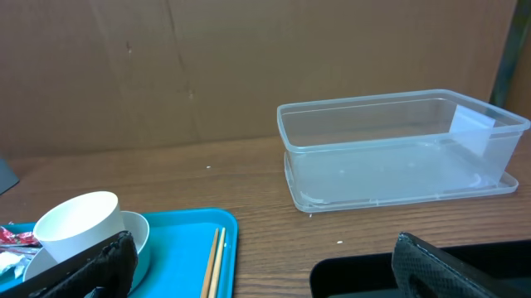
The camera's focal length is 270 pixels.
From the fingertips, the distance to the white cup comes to 236 mm.
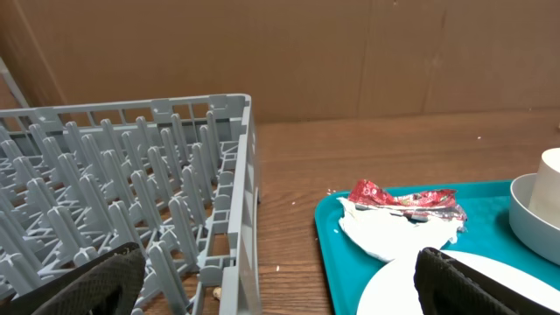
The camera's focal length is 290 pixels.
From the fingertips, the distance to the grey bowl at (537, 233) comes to 308 mm.
